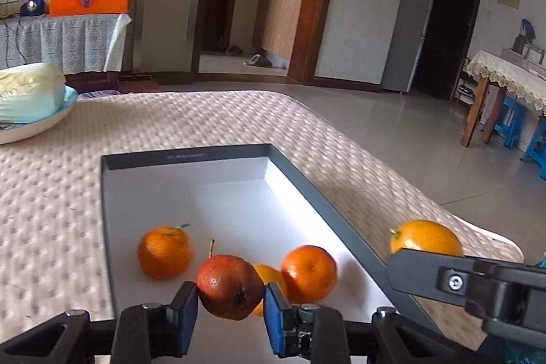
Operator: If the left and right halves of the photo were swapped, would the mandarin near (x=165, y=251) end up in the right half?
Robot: yes
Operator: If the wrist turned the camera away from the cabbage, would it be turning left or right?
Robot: right
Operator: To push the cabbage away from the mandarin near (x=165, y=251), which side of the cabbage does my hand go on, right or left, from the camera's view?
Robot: right
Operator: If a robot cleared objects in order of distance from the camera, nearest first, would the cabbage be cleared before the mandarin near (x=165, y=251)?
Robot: no
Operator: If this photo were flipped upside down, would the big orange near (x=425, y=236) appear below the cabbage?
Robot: no
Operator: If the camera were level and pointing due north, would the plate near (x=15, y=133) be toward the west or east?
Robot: west
